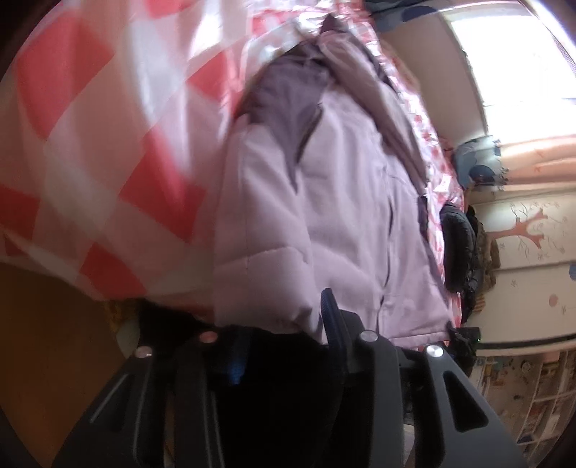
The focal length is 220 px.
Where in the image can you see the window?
(522,54)

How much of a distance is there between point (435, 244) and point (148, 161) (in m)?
0.737

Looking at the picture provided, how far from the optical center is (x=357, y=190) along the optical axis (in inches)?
9.74

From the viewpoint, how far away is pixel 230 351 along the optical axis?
0.074 m

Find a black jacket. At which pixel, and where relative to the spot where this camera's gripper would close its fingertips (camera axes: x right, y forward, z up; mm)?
(457, 248), offset (653, 550, 6)

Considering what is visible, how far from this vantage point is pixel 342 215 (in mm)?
208

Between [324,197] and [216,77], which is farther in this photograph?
[324,197]

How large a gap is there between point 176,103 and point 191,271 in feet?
0.344

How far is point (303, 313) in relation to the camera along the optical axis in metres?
0.100

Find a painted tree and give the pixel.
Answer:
(530, 229)

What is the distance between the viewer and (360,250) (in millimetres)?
222

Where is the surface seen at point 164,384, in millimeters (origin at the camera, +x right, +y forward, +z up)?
(-47, 60, -54)

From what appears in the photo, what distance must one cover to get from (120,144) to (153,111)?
2.5cm

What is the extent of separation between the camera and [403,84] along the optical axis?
0.678 metres

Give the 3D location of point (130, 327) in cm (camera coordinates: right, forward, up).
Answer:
(-33.4, 35.2, -18.1)

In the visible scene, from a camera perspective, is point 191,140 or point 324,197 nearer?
point 191,140

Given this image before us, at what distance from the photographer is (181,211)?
0.111 meters

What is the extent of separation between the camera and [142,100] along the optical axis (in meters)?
0.075

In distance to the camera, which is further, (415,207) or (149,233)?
(415,207)

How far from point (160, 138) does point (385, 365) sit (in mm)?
139

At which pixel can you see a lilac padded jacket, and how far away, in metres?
(323, 215), 0.197 metres
